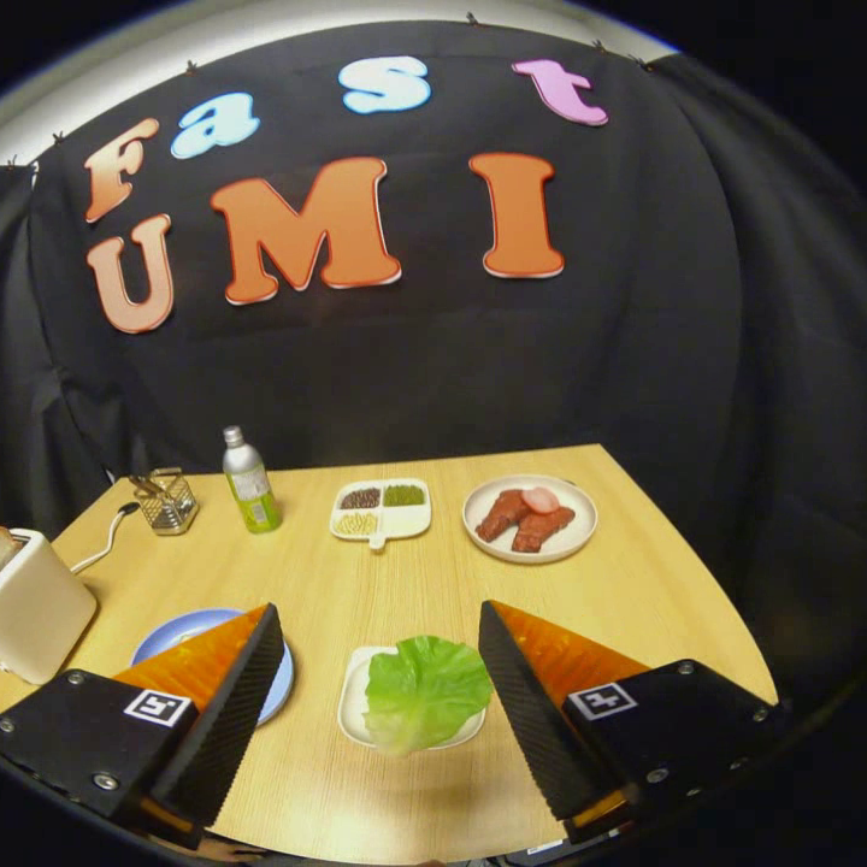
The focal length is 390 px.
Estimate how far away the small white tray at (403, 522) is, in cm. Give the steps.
Real size ≈ 16.6 cm
Edges: (328, 518), (432, 511)
Size in the image = √((432 − 328)² + (518 − 511)²) = 104 px
Depth = focal length × real size / size in the image = 390 × 16.6 / 104 = 62.3 cm
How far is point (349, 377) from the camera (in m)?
0.790
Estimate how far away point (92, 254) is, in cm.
68.7
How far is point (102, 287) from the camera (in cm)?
74.1
